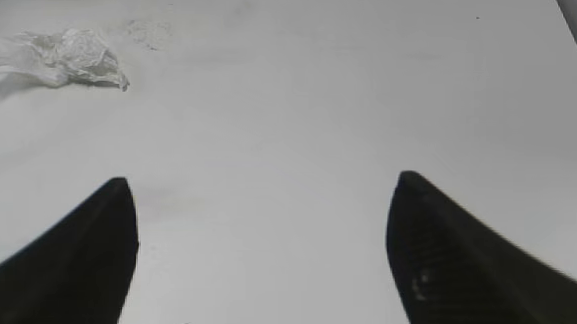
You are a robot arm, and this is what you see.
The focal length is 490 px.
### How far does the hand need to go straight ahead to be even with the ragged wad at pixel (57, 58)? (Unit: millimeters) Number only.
310

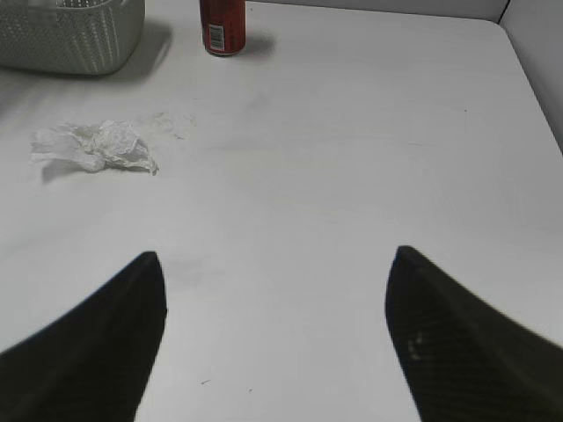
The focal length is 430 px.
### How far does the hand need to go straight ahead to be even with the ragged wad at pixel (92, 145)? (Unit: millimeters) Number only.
313

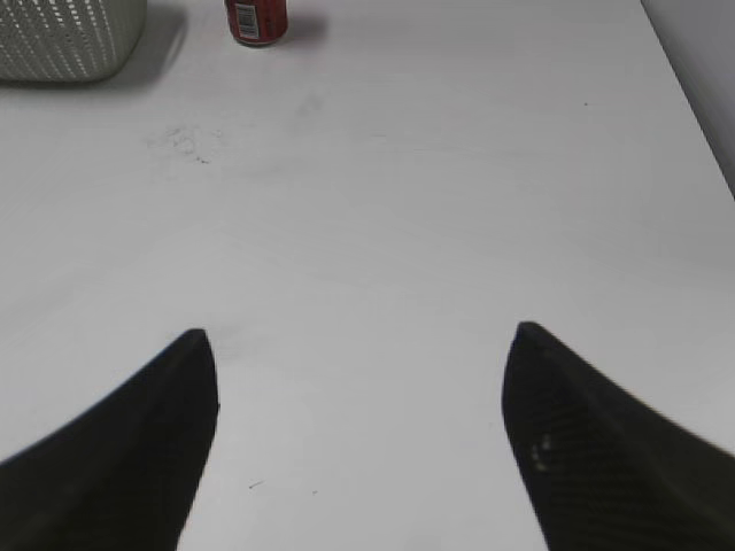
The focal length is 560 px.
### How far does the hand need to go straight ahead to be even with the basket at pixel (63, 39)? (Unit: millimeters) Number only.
375

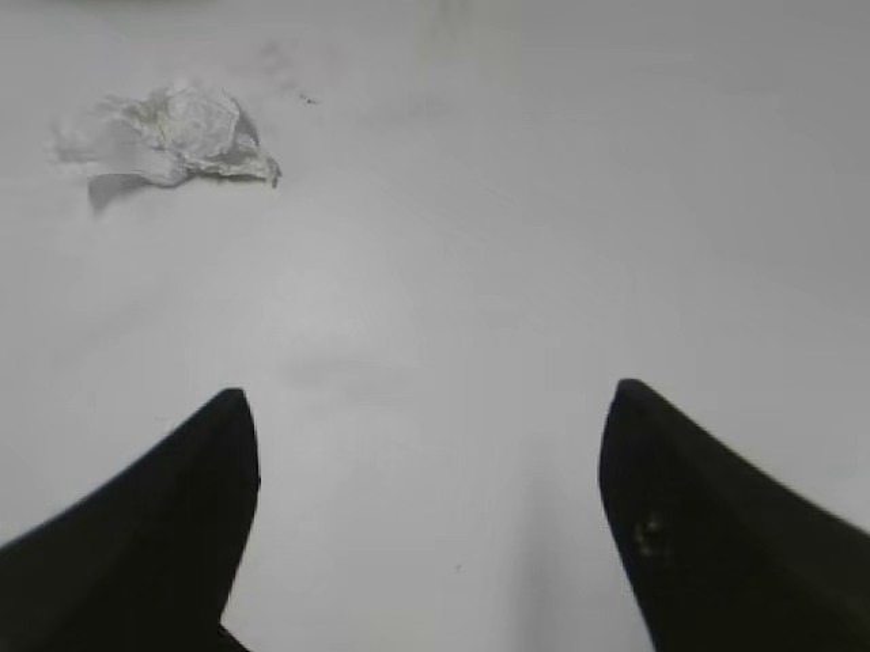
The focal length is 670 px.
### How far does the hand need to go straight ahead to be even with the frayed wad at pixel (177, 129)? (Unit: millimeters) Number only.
267

